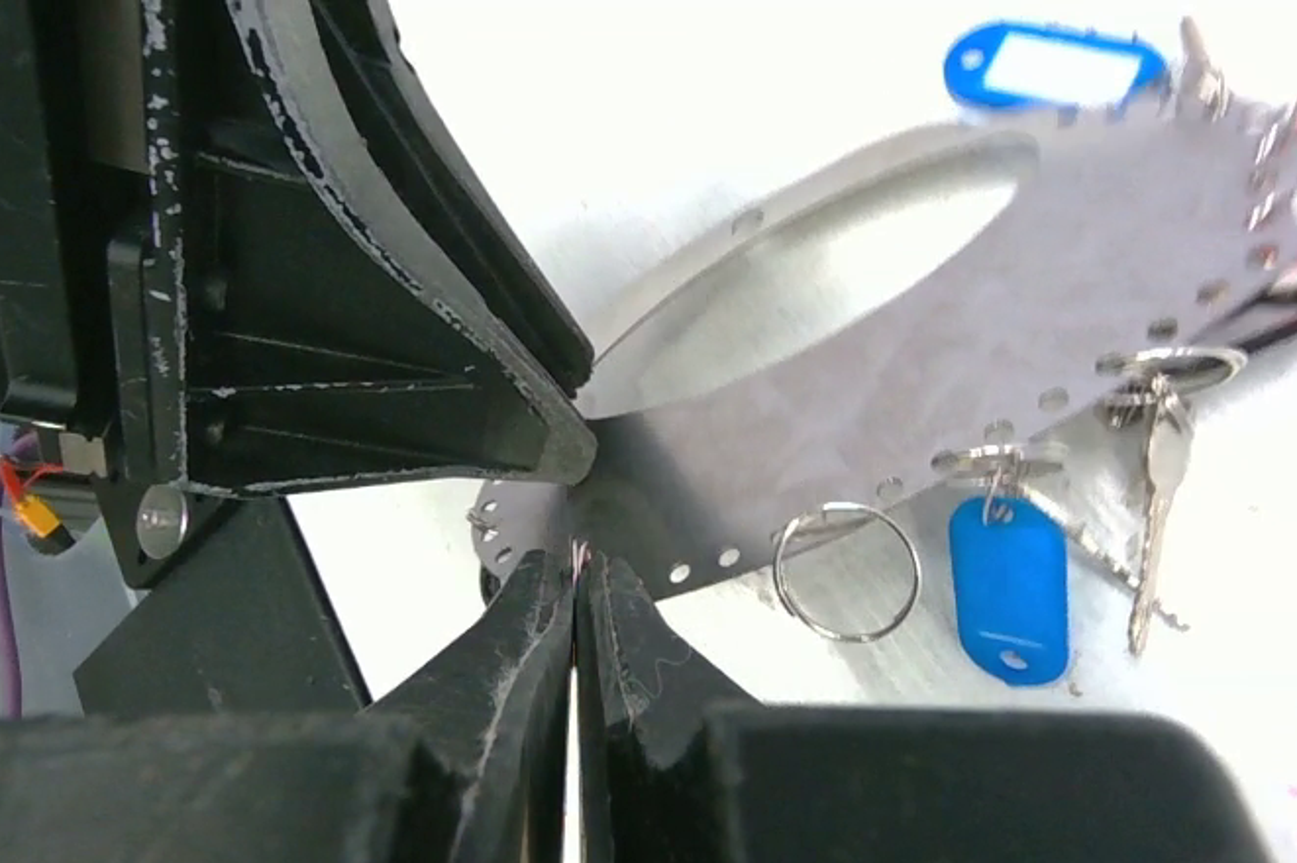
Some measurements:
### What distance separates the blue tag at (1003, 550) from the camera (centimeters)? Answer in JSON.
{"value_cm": 18.4}

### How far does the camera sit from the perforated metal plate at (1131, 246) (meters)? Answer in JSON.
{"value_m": 0.179}

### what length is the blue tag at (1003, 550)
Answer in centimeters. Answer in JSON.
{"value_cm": 4.0}

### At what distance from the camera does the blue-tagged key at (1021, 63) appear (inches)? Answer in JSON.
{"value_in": 7.9}

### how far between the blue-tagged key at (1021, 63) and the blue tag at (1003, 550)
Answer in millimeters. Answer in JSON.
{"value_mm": 116}

